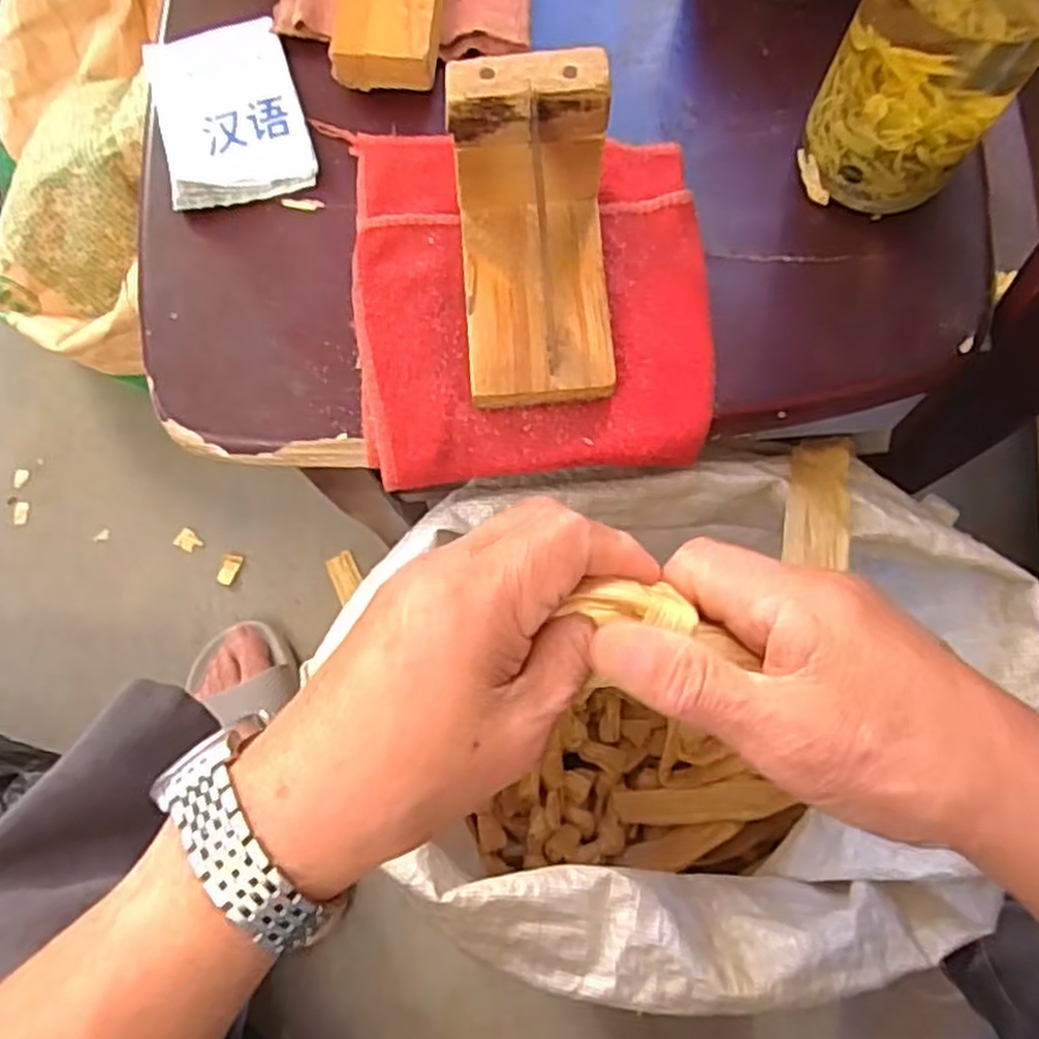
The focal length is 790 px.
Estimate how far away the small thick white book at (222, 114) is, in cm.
37.6
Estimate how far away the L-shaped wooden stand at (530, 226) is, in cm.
30.8
